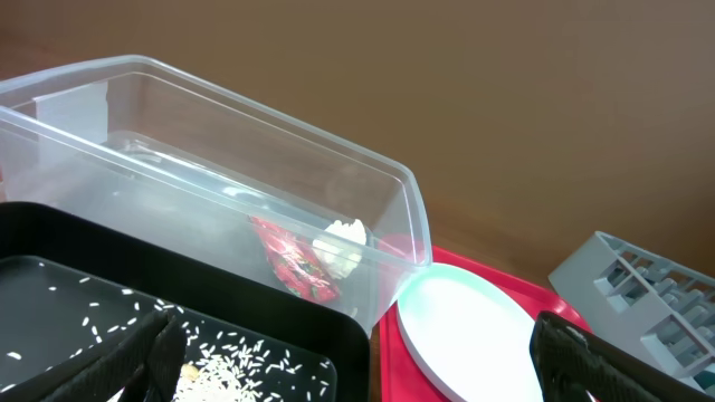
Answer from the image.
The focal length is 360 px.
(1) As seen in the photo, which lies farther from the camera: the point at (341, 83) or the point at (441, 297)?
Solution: The point at (341, 83).
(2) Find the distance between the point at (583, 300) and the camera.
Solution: 497 millimetres.
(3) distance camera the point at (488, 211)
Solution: 678 millimetres.
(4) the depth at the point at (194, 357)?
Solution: 243 millimetres.
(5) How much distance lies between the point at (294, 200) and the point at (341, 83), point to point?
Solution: 227 millimetres.
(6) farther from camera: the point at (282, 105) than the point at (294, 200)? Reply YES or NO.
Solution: YES.
